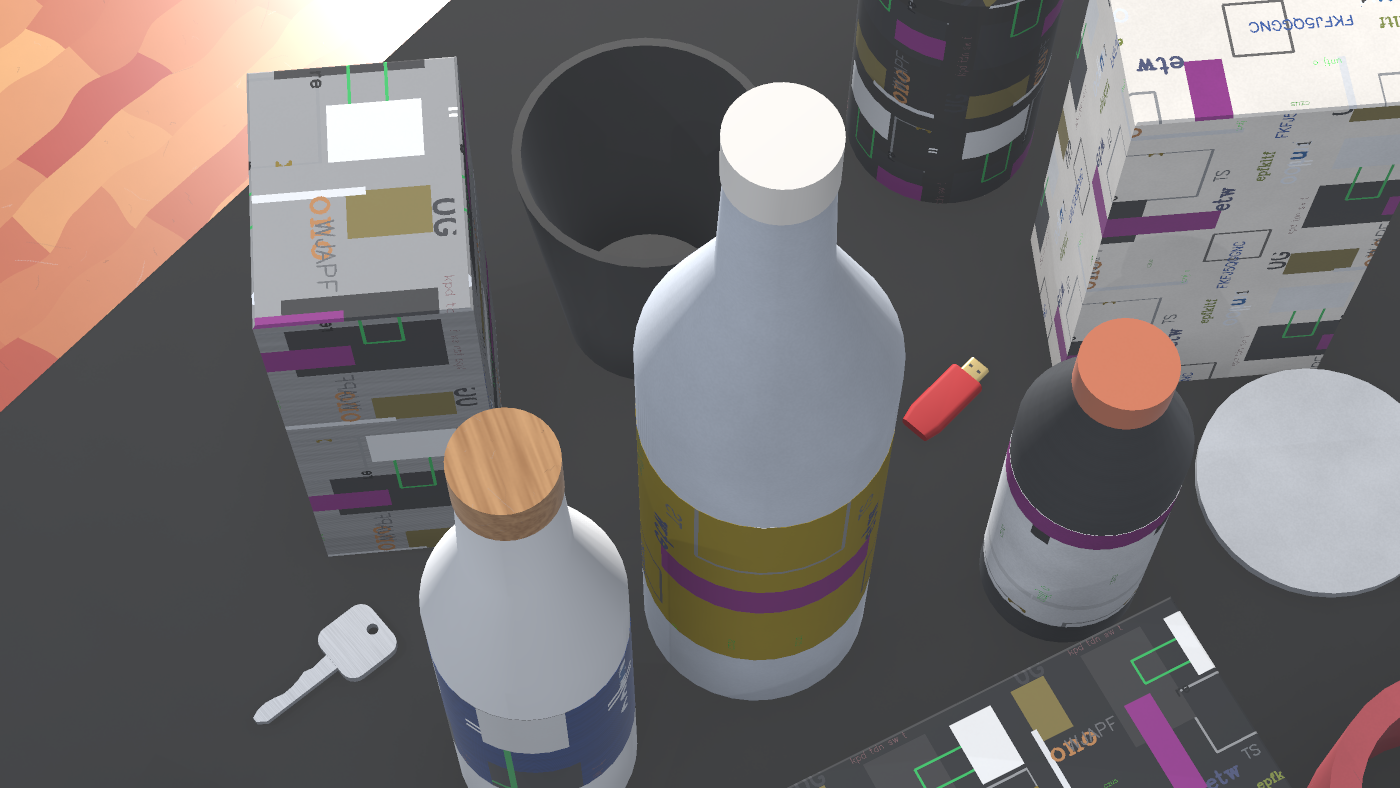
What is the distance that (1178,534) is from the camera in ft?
2.937

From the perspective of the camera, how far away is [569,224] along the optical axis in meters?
0.908

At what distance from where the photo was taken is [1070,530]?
793 mm

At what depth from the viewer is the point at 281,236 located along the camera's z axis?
74.7cm

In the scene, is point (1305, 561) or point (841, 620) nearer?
point (841, 620)

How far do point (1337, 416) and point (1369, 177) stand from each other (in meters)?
0.137

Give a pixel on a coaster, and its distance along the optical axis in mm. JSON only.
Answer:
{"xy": [1305, 481], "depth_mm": 900}

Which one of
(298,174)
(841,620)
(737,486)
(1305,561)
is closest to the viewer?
(737,486)

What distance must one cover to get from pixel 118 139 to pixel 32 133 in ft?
0.193

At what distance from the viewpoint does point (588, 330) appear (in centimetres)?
89.1

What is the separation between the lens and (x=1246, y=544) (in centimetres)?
88.9

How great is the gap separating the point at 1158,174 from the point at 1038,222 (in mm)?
143

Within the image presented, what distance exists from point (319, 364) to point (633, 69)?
0.171 metres

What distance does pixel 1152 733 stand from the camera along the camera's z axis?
77.0cm

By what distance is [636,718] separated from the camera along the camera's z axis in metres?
0.865

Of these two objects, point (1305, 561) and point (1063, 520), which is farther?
point (1305, 561)

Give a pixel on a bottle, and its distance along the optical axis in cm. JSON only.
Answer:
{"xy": [528, 618], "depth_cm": 70.1}

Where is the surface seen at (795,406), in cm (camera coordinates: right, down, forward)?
(2.5, 0.3, 68.5)

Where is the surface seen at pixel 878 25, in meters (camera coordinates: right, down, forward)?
(0.060, -0.125, 0.870)
